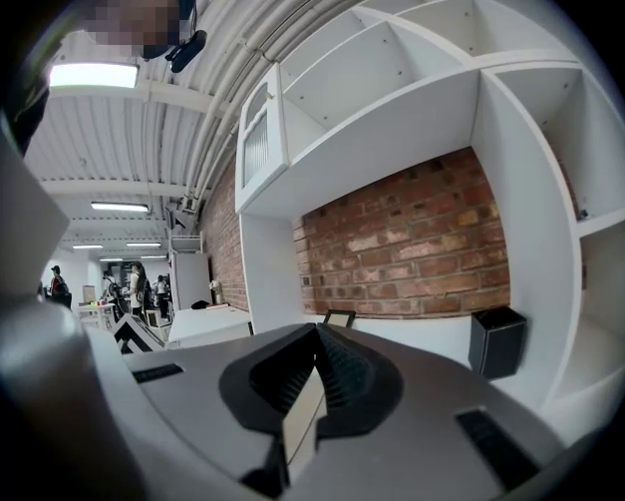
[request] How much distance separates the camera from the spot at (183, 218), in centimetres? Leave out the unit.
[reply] 251
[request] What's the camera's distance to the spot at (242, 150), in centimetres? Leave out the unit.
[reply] 49
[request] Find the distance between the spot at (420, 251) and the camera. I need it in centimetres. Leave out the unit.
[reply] 39
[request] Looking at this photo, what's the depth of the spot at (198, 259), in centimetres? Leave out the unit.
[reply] 190
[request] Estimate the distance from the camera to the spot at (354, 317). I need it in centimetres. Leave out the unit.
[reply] 45
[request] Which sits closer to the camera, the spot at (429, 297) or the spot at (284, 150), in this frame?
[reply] spot at (284, 150)
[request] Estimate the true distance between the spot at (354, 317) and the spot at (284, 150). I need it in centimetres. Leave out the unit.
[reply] 51
